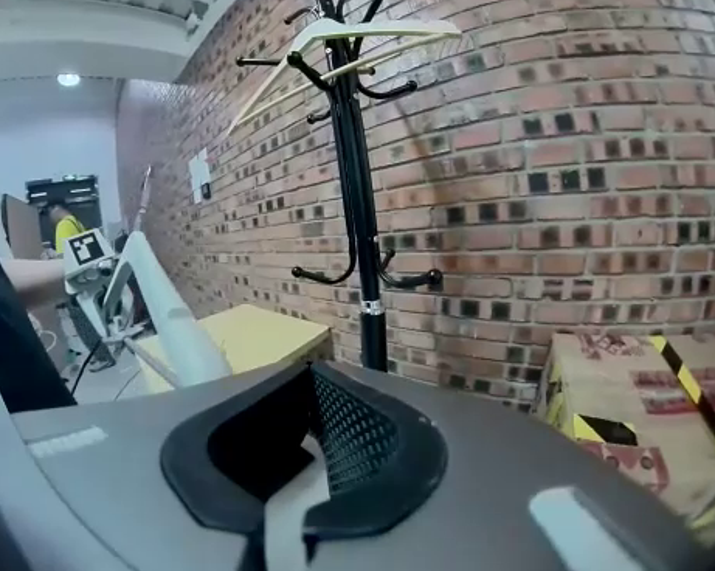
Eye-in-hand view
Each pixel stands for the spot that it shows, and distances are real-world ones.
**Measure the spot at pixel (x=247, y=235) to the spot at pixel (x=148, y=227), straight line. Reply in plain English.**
Looks like 2387 millimetres.

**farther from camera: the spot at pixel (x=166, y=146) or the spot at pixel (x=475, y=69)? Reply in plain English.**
The more distant is the spot at pixel (x=166, y=146).

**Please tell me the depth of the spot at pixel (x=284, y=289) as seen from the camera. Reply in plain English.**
It's about 989 millimetres away.

